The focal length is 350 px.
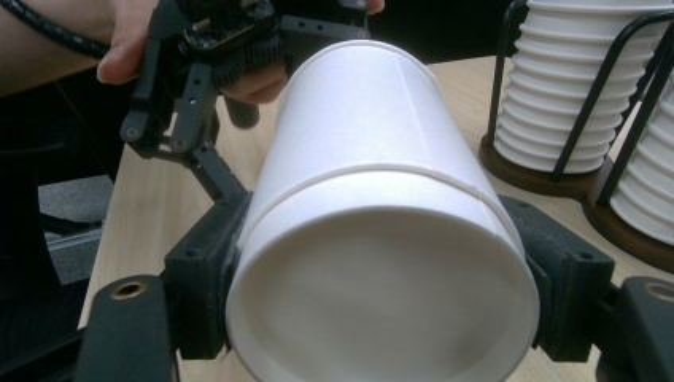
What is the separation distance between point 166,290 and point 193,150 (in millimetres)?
107

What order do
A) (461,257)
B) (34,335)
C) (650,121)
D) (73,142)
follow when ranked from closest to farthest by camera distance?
(461,257) → (650,121) → (34,335) → (73,142)

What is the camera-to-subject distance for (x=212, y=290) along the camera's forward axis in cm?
6.4

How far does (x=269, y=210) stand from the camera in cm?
6.5

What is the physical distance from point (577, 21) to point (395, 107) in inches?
8.50

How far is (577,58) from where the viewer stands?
0.226 metres

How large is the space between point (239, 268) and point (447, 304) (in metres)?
0.040

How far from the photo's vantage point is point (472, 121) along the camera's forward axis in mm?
382

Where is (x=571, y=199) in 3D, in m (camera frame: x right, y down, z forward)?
(0.182, 0.007, 0.266)

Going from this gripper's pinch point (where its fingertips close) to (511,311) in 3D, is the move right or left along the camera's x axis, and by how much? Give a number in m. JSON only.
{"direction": "right", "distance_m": 0.025}

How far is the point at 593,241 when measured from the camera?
0.755 ft

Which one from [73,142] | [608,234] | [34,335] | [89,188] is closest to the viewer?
[608,234]

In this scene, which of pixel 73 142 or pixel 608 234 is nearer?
pixel 608 234

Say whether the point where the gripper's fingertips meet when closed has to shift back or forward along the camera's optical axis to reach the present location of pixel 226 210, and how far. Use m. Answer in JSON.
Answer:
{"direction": "back", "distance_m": 0.031}

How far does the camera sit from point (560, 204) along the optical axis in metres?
0.263

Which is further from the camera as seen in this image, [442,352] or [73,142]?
[73,142]

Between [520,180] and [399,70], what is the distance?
0.216 metres

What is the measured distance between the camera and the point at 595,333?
0.065 meters

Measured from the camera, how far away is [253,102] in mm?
217

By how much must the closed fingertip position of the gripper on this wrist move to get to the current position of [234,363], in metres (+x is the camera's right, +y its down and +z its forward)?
(-0.059, 0.078, 0.057)

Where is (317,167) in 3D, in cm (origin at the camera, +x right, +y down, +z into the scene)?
(-0.4, -0.4, 6.5)

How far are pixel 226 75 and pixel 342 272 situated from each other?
14.5cm

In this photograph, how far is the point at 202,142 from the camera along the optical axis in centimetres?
16.6

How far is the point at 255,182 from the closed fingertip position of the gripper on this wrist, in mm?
202

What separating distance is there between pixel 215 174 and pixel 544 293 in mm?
133

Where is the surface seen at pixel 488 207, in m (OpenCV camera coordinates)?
(0.028, 0.003, 0.064)
